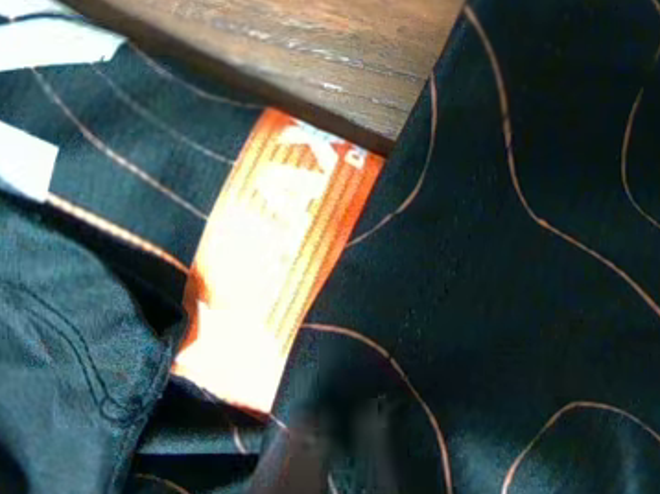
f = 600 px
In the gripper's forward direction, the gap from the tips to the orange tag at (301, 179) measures 31 mm.
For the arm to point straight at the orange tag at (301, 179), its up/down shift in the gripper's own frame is 33 mm up.
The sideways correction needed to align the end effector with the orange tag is 8 mm left.
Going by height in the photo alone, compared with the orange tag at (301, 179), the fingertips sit lower.
